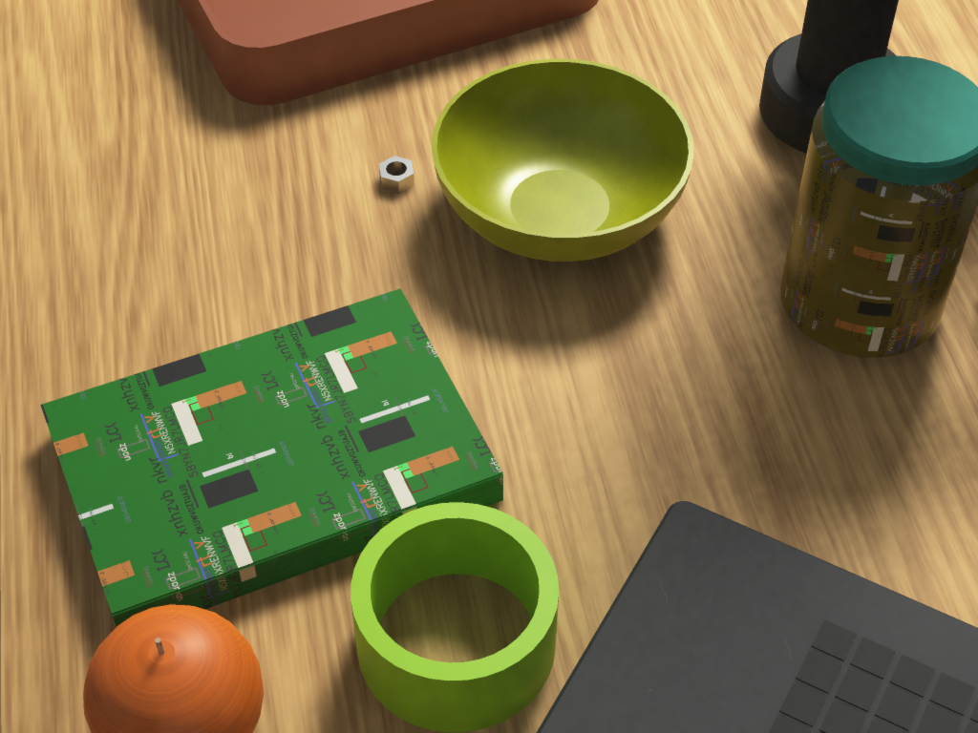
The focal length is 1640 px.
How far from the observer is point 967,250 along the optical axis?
36.88 inches

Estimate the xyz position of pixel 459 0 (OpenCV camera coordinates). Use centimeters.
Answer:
(-1.8, -22.7, 101.9)

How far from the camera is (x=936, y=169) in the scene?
0.778 meters

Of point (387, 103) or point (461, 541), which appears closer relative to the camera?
point (461, 541)

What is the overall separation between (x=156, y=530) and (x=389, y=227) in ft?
0.814

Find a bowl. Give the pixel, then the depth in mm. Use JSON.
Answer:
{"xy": [562, 157], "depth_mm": 978}

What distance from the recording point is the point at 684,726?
0.733m

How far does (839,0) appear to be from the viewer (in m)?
0.917

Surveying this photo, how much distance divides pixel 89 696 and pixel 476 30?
0.521 m

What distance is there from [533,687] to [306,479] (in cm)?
15.5

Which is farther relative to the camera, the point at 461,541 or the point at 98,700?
the point at 461,541

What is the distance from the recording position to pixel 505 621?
2.563ft

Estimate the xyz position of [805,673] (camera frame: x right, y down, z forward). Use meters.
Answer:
(0.144, 0.140, 0.749)

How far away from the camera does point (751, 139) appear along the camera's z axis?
0.996m

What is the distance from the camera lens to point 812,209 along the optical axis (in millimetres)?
833

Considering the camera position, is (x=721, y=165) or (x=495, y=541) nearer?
(x=495, y=541)

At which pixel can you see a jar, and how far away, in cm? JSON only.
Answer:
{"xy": [883, 206], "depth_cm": 79.4}

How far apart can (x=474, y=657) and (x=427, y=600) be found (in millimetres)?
38

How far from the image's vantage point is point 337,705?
0.753 m
